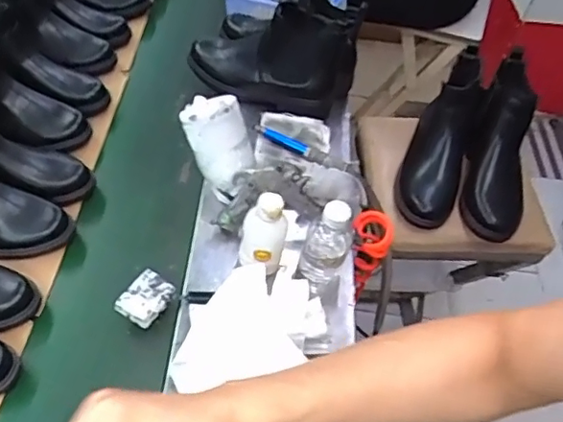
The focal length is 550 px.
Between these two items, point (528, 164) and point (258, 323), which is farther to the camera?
point (528, 164)

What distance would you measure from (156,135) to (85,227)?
0.225m

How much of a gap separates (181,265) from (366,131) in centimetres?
45.8

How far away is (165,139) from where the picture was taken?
3.134ft

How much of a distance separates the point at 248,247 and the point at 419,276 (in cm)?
67.4

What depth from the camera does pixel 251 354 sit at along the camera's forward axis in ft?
2.077

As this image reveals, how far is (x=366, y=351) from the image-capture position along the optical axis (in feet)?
1.213

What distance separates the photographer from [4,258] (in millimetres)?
753

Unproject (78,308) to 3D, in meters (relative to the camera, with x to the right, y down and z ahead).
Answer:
(-0.288, 0.138, 0.753)

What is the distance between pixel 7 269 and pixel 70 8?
1.910ft

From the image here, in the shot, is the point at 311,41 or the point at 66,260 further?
the point at 311,41

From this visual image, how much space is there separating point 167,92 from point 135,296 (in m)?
0.467

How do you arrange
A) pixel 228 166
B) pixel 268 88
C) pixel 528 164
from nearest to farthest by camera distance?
pixel 228 166
pixel 268 88
pixel 528 164

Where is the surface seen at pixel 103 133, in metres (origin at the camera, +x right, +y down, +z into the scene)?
(-0.314, -0.135, 0.939)

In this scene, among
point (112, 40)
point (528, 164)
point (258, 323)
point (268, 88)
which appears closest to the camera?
point (258, 323)

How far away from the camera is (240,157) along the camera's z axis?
76.7 cm

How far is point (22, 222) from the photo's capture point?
76.9 centimetres

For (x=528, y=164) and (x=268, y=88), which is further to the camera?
(x=528, y=164)

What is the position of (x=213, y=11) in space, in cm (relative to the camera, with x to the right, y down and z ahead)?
(-15.7, -45.7, 124.9)

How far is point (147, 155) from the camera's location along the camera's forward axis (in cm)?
93.3

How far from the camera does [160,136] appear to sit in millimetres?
959

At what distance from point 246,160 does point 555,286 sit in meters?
1.411

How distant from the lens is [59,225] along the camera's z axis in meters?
0.768
